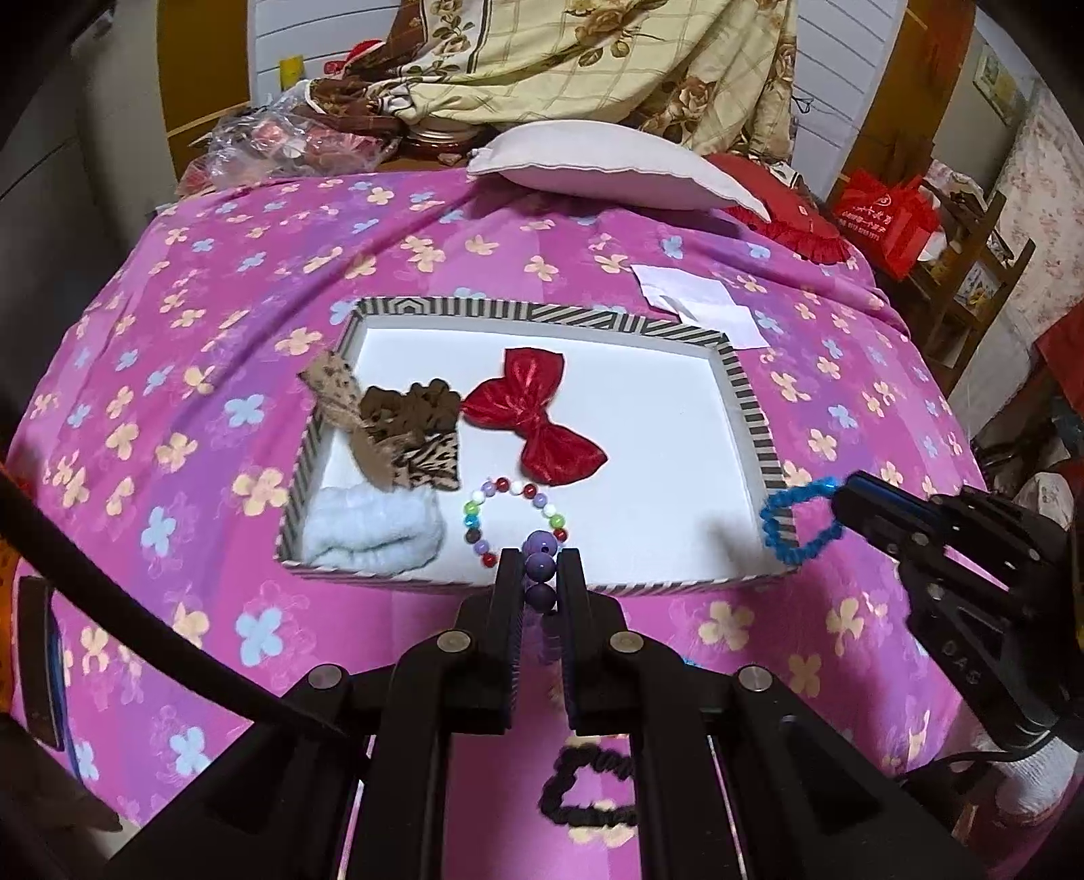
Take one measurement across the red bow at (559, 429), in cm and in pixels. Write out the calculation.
Real size ~ 9.7 cm
Edge pixels: (501, 376), (600, 466)
Apparent size = sqrt((600 - 501)**2 + (466 - 376)**2) = 134 px
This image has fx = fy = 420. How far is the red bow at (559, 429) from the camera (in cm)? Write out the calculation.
Depth = focal length * real size / apparent size = 420 * 9.7 / 134 = 30.4 cm
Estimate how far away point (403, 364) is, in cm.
32.1
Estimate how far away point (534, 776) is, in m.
0.185
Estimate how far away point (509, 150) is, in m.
0.404
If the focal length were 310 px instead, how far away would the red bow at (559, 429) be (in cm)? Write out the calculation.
Depth = focal length * real size / apparent size = 310 * 9.7 / 134 = 22.4 cm
